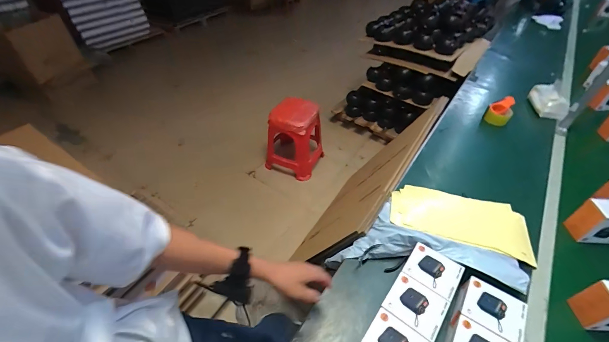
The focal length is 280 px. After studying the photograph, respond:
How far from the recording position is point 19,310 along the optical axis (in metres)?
0.211

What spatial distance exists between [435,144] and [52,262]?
3.480 feet

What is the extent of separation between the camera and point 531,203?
0.853 m

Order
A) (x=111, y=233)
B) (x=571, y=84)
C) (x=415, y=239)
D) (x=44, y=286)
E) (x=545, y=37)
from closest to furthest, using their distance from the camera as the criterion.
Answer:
(x=44, y=286) < (x=111, y=233) < (x=415, y=239) < (x=571, y=84) < (x=545, y=37)

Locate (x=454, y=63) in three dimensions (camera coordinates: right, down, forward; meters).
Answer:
(0.850, -0.606, 1.581)

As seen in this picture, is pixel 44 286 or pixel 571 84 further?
pixel 571 84

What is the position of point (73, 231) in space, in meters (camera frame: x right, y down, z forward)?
(-0.214, 0.056, 0.258)

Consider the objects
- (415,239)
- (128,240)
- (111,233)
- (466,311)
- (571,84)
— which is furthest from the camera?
(571,84)

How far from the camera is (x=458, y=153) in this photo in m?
1.007

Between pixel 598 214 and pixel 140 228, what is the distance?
3.242 feet

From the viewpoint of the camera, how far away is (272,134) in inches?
67.79

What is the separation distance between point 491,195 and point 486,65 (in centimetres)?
88.3

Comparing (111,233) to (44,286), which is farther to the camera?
(111,233)

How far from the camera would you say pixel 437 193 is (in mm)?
851

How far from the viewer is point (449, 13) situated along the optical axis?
1.568m

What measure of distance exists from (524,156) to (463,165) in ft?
0.792

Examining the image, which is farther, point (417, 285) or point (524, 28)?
point (524, 28)

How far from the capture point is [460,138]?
1.047 m

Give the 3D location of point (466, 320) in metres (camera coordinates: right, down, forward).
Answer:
(0.324, 0.299, 0.560)

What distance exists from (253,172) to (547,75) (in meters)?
1.638

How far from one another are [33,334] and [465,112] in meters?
1.321

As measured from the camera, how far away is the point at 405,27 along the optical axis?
1678 millimetres

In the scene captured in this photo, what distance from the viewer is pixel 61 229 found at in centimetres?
24.9
